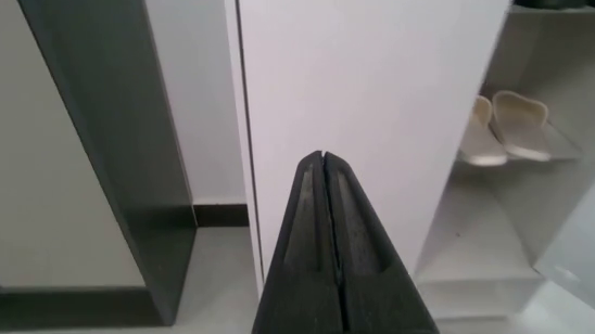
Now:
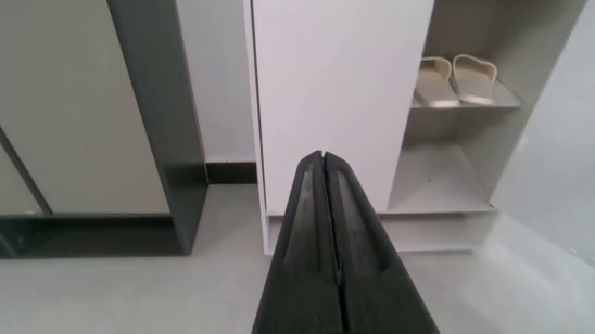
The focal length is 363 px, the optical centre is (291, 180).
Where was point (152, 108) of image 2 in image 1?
[116, 171]
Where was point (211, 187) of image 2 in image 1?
[200, 231]
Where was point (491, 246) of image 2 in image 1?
[530, 310]
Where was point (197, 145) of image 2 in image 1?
[181, 185]
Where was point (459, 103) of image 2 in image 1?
[507, 158]
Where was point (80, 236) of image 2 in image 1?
[41, 305]
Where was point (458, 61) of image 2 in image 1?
[500, 99]
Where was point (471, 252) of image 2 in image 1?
[506, 318]
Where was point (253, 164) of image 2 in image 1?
[245, 205]
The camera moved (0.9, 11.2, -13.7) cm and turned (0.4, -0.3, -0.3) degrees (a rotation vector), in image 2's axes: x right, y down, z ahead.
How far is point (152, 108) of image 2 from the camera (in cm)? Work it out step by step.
Match in image 1: (116, 171)
Lens distortion: small
Corrected for the turn = (116, 171) rotated by (-0.4, 0.3, 0.3) degrees = (118, 173)
Shift in y = 173 - 108 = 65 px
Pixels from centre = 173 - 180 = -7 px
Depth = (focal length * move down - pixels from centre * move ahead) / shift = (363 * 11.2 - (-7) * (-13.7)) / 65 = (4065.6 - 95.9) / 65 = 3969.7 / 65 = 61.1 cm
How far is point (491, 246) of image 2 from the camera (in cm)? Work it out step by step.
Match in image 1: (530, 310)
Lens distortion: small
Corrected for the turn = (530, 310) rotated by (-0.4, 0.3, 0.3) degrees = (533, 315)
Shift in y = 315 - 246 = 69 px
Pixels from centre = 315 - 180 = 135 px
Depth = (focal length * move down - pixels from centre * move ahead) / shift = (363 * 11.2 - 135 * (-13.7)) / 69 = (4065.6 - (-1849.5)) / 69 = 5915.1 / 69 = 85.7 cm
